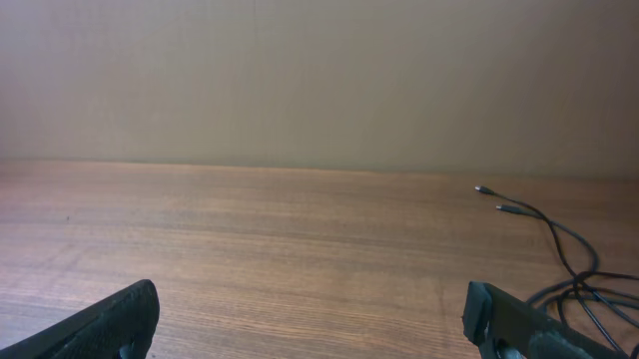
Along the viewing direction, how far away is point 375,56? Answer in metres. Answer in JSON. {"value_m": 0.551}
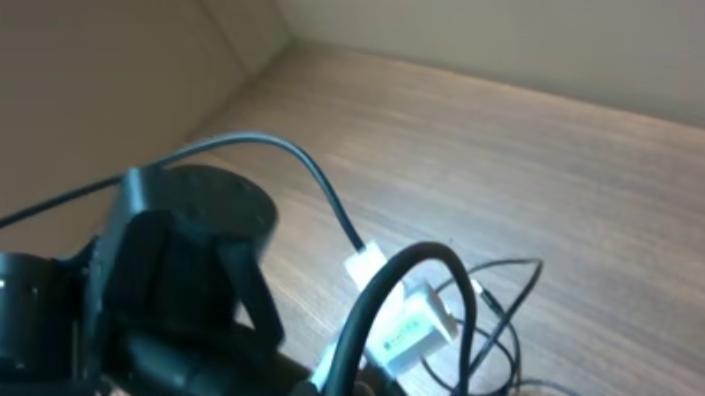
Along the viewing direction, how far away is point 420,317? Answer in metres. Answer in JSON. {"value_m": 0.258}
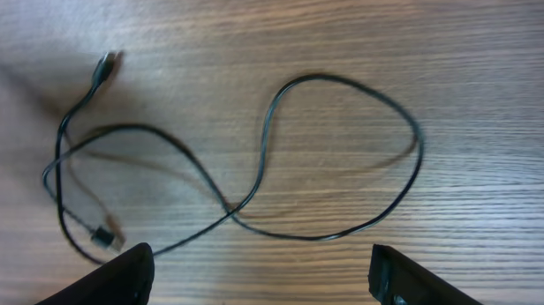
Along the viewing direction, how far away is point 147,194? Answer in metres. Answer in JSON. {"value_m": 0.240}
